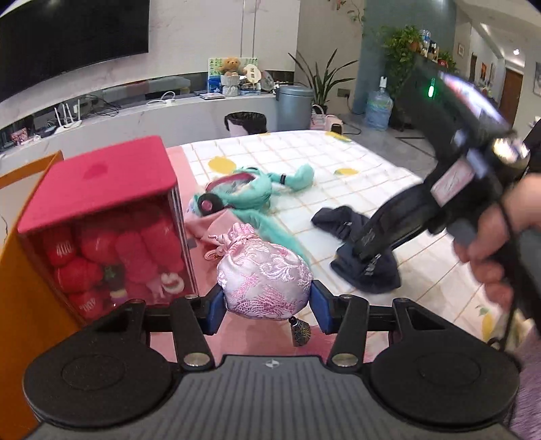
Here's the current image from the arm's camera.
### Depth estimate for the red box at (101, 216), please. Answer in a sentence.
Looking through the camera, the red box at (101, 216) is about 13.3 centimeters away.

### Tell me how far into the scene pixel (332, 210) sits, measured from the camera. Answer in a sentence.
From the viewpoint of this photo, pixel (332, 210) is 28.7 centimeters away.

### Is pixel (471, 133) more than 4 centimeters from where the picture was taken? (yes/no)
yes

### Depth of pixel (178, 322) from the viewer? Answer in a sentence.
The distance between the lens and pixel (178, 322) is 7.9 centimeters.

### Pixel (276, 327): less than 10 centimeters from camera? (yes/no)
no

